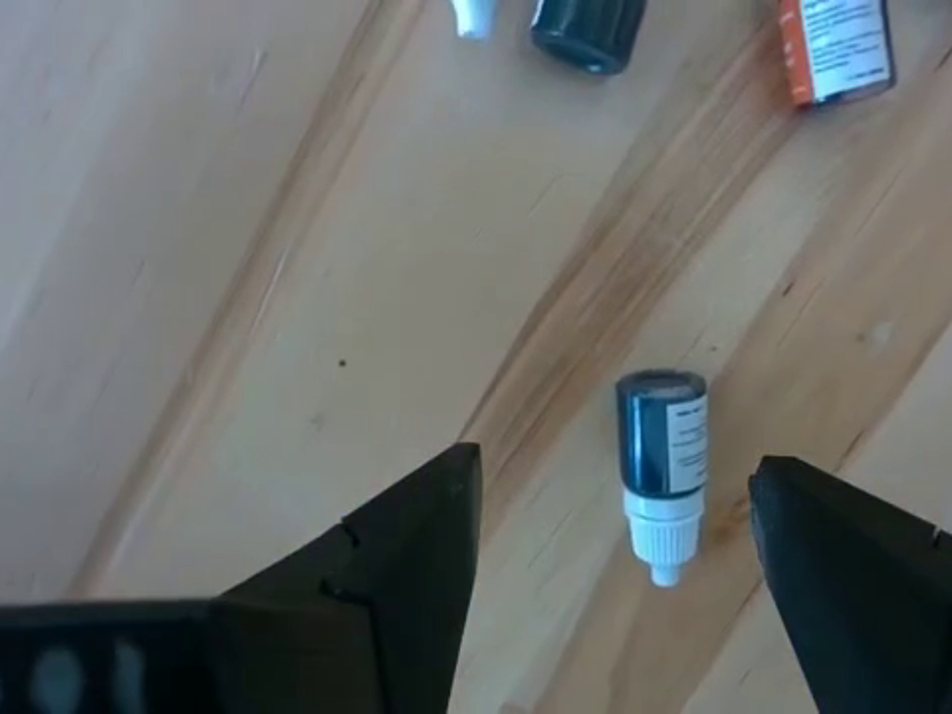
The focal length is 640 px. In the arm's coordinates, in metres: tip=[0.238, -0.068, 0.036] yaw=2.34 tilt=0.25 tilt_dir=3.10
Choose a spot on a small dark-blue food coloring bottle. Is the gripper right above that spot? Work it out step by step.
Small dark-blue food coloring bottle: pixel (663, 461)
Where the gripper would land: (581, 420)
Error right in the image ≈ 0.014 m
Error up in the image ≈ -0.005 m
Image right, in the arm's axes = (cos(yaw), sin(yaw)) = (cos(2.34), sin(2.34)) = (-0.696, 0.718)
Image up, in the arm's axes = (-sin(yaw), cos(yaw)) = (-0.718, -0.696)
Move = error right * image right + error up * image up = 0.014 * (-0.696, 0.718) + (-0.005) * (-0.718, -0.696) = (-0.006, 0.014) m
Target = tip + move = (0.238, -0.068) + (-0.006, 0.014) = (0.232, -0.054) m
Distance to move = sqrt((-0.006)^2 + 0.014^2) = 0.015 m
Lined up (within 0.02 m)? 0.015 < 0.02, so yes
